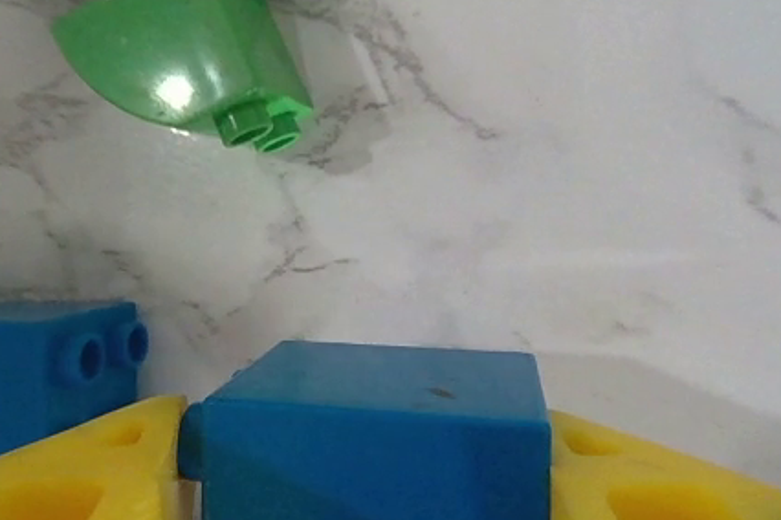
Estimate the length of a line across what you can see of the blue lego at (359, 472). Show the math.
True size ~ 3.9 cm
Edge pixels: (186, 472), (549, 472)
Size in pixels = 549 - 186 = 363 px
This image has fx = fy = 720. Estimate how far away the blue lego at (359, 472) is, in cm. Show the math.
Depth = focal length * true size / size in pixels = 720 * 3.9 / 363 = 7.7 cm
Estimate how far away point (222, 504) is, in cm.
7.7
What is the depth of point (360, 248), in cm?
14.3
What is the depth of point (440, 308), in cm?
13.9
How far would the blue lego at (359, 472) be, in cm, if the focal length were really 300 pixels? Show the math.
Depth = focal length * true size / size in pixels = 300 * 3.9 / 363 = 3.2 cm
